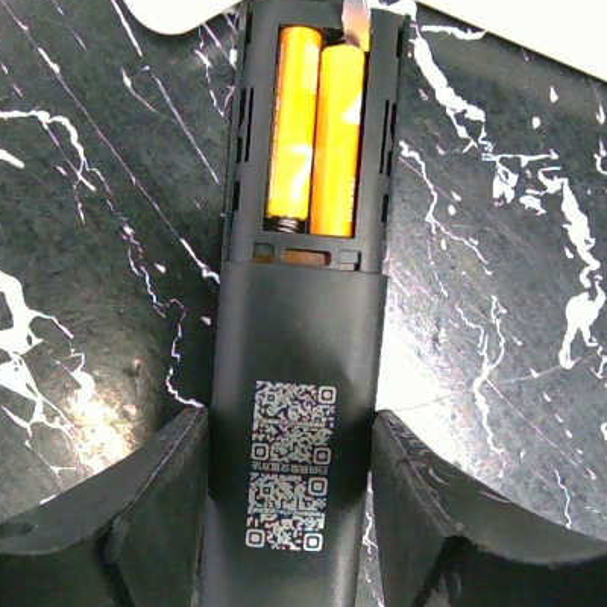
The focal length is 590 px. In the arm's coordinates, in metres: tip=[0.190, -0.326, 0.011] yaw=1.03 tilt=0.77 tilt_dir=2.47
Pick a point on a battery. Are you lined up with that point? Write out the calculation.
Battery: at (301, 43)
Spot straight below the gripper: (287, 425)
Offset right in the picture ≈ 0.002 m
Offset up in the picture ≈ 0.088 m
Picture right, in the arm's axes = (cos(yaw), sin(yaw)) = (cos(1.03), sin(1.03)) = (0.515, 0.857)
Picture up, in the arm's axes = (-sin(yaw), cos(yaw)) = (-0.857, 0.515)
Move = offset right × picture right + offset up × picture up = 0.002 × (0.515, 0.857) + 0.088 × (-0.857, 0.515) = (-0.074, 0.047) m
Target = tip + move = (0.190, -0.326) + (-0.074, 0.047) = (0.116, -0.279) m
Distance to move = √((-0.074)² + 0.047²) = 0.088 m
Lined up (within 0.02 m)? 0.088 ≥ 0.02, so no
